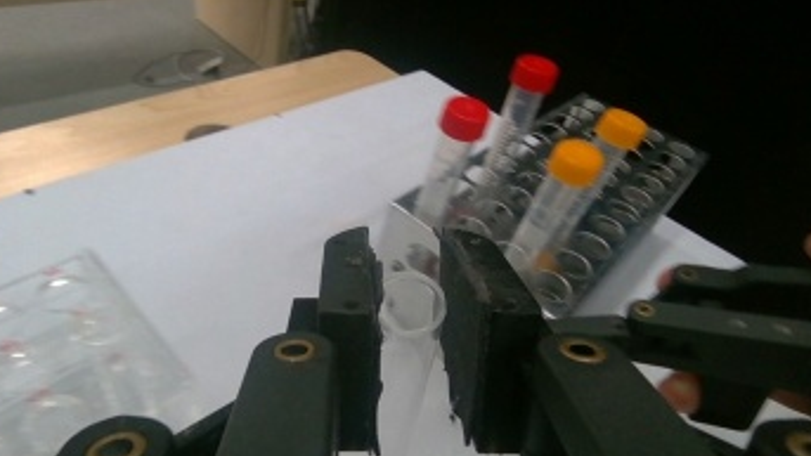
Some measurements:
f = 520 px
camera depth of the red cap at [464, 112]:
22 centimetres
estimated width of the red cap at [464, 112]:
2 centimetres
